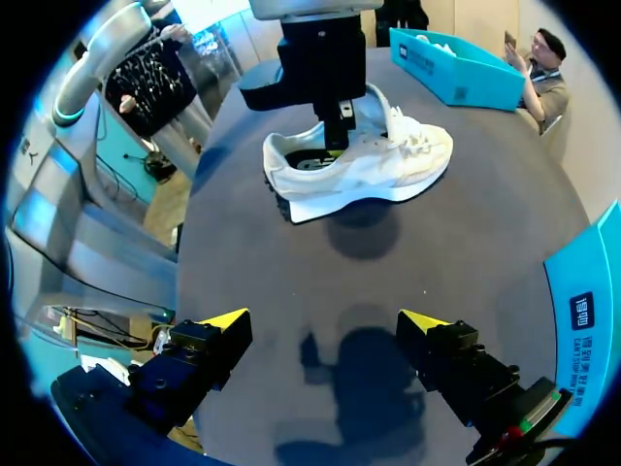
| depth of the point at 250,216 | 322 millimeters |
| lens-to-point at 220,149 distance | 432 millimeters |
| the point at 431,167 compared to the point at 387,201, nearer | The point at 431,167 |
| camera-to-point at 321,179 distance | 225 millimeters |
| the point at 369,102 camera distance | 205 millimeters |
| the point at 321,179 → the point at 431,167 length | 156 millimeters |
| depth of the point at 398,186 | 259 millimeters |
